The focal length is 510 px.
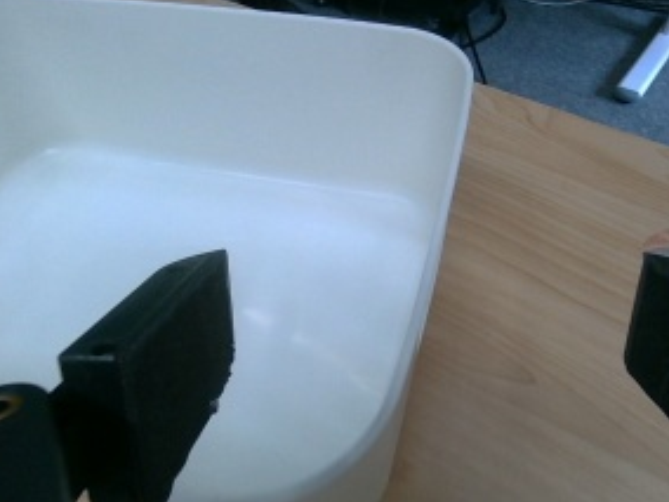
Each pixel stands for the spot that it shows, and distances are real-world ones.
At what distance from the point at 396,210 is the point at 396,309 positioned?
60 millimetres

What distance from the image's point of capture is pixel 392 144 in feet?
0.82

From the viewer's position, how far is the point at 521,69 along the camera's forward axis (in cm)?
140.5

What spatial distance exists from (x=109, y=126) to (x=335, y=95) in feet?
0.45

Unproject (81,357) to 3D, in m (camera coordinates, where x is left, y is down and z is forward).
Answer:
(0.031, 0.013, 0.065)

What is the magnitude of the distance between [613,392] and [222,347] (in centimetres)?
17.8

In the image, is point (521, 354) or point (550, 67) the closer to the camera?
point (521, 354)

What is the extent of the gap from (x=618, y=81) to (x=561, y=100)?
18.7 centimetres

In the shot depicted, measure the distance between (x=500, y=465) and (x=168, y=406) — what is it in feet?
0.51

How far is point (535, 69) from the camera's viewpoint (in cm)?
139.8

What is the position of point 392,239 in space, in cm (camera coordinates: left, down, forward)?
(-3.0, -0.6, 26.1)

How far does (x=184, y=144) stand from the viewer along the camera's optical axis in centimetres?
29.2

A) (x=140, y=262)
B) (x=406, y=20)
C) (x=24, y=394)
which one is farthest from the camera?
(x=406, y=20)

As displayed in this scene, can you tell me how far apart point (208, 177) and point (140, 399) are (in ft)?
0.80

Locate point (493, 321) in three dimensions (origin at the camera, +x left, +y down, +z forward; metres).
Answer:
(-0.073, 0.032, 0.229)

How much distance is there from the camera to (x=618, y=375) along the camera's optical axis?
205 millimetres

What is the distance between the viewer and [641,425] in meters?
0.19

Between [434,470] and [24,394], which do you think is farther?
[434,470]

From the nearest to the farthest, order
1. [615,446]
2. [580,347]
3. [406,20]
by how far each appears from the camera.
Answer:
[615,446]
[580,347]
[406,20]

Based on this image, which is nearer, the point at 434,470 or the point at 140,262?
the point at 434,470

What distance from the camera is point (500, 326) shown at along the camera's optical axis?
0.742 feet

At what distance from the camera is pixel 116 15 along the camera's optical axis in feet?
0.74

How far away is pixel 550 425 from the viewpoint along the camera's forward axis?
19.5cm
